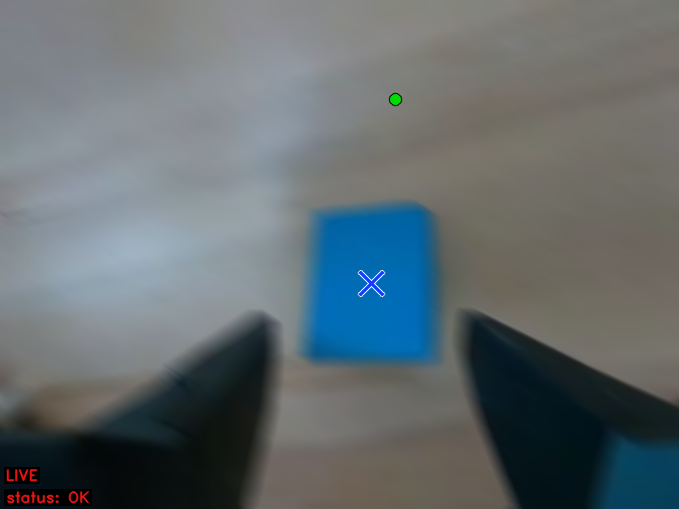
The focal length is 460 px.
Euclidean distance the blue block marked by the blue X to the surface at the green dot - 46 millimetres
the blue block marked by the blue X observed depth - 112 millimetres
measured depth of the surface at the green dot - 113 millimetres
